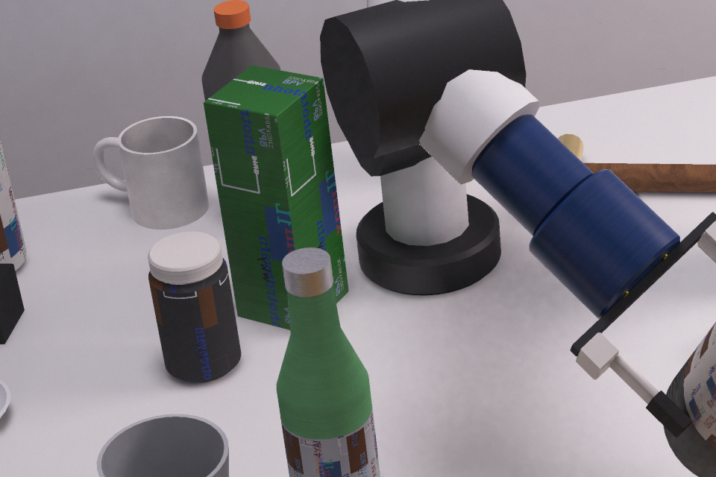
For this image, determine the depth of the jar @ [194, 307]. Use m. Number only.
Answer: 1.34
For this image, determine the depth of the mug @ [159, 171]. Use m. Number only.
Answer: 1.56
For this image, determine the depth of the box @ [274, 184]. Use m. Number only.
Answer: 1.35
For this image, determine the depth of point [396, 89]. Use m. Number only.
Answer: 1.06
For this image, determine the depth of the bottle @ [322, 380]. Use m. Number only.
Answer: 1.10
For this image, determine the depth of point [675, 396]. Use m. Number only.
Answer: 1.08
